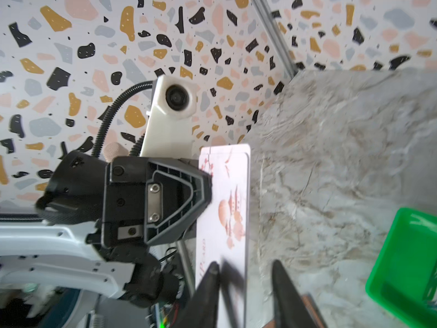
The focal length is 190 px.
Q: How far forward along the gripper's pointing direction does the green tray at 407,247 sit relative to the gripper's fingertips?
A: 13.1 cm
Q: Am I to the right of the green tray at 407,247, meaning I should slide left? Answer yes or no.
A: No
